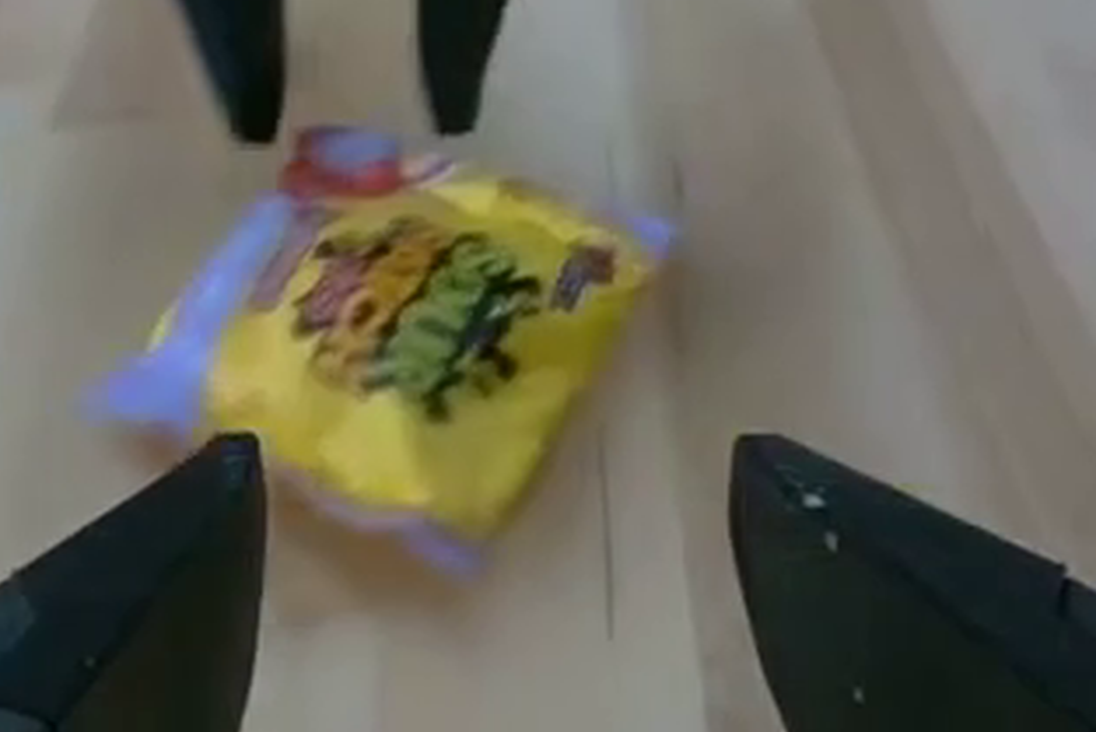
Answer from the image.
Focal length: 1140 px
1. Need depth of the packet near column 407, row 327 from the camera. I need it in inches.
It's about 7.1 in away.
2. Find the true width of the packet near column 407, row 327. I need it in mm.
I'd say 67 mm.
